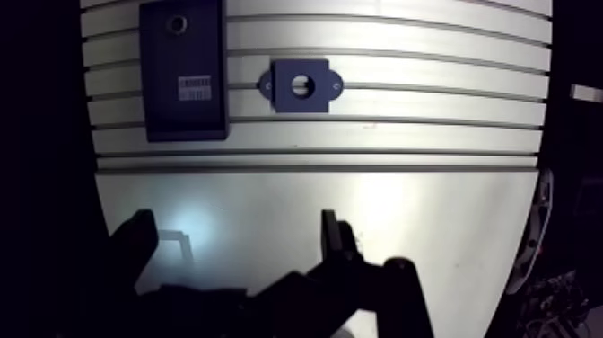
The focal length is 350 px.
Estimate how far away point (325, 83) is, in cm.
46.1
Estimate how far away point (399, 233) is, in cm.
56.3
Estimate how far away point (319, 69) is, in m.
0.454
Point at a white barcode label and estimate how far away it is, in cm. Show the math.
Location: (193, 84)
Endpoints: (194, 76), (194, 100)
Size in the image = 100 − 76 = 24 px
Real size ≈ 3.5 cm
Distance from the camera = focal length × real size ÷ size in the image = 350 × 3.5 ÷ 24 = 51.0 cm
